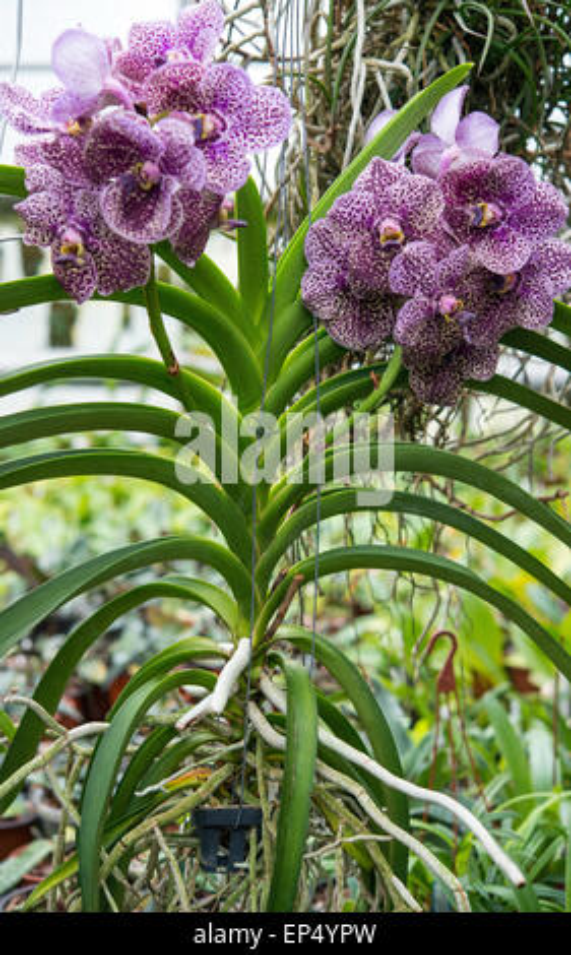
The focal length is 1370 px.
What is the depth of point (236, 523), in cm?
93.1
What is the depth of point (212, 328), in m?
0.915
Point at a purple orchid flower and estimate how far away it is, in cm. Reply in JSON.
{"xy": [366, 250], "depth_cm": 88.6}
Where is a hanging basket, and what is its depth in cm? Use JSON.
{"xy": [226, 836], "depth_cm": 92.3}
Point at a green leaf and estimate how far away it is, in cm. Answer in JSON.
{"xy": [368, 724], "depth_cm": 93.7}
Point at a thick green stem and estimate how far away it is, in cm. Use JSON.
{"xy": [163, 336], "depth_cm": 85.0}
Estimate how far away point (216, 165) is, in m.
0.828
